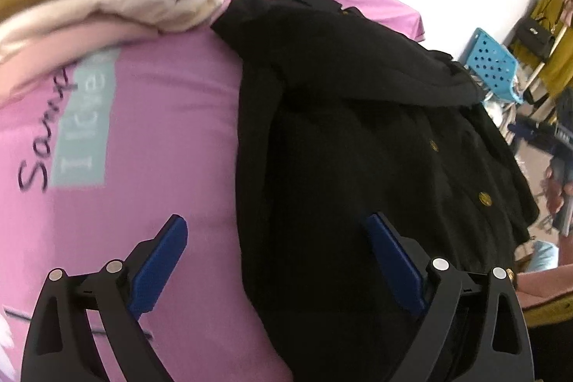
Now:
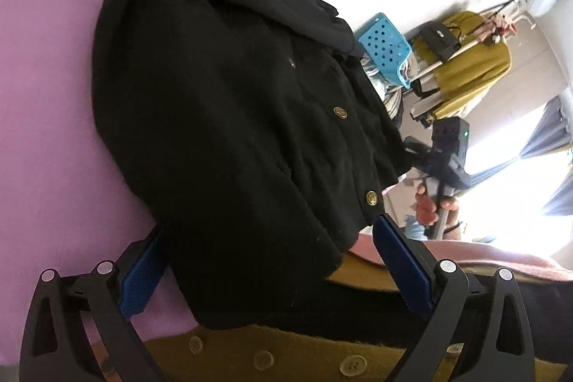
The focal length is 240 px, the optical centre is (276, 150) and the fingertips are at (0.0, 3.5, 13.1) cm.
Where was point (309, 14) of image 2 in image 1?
[436, 79]
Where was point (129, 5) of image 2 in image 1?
[270, 144]
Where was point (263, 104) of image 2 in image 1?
[428, 224]
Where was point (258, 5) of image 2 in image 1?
[395, 95]
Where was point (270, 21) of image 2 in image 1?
[407, 107]
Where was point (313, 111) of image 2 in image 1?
[463, 207]
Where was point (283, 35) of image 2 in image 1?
[421, 115]
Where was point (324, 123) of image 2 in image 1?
[473, 217]
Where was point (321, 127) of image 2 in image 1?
[472, 223]
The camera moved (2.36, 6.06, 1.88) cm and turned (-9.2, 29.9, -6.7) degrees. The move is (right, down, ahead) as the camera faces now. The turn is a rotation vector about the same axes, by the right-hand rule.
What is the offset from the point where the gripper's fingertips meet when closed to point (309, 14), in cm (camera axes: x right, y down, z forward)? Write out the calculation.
Match in image 1: (436, 79)
Lens distortion: too large to triangulate
Depth by eye ≈ 26.9 cm
Right of the camera ≈ 4.2 cm
Down from the camera ≈ -17.3 cm
Offset = (right, down, depth) - fingertips = (4.2, -17.3, 26.9) - (0.0, 3.5, 13.1) = (4.2, -20.8, 13.8) cm
Between the fingers? no
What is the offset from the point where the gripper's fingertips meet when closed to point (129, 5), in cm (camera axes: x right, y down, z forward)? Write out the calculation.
Match in image 1: (270, 144)
Lens distortion: too large to triangulate
Depth by eye ≈ 11.3 cm
Right of the camera ≈ -9.6 cm
Down from the camera ≈ -9.5 cm
Offset = (right, down, depth) - fingertips = (-9.6, -9.5, 11.3) - (0.0, 3.5, 13.1) = (-9.6, -13.0, -1.8) cm
Between the fingers? no
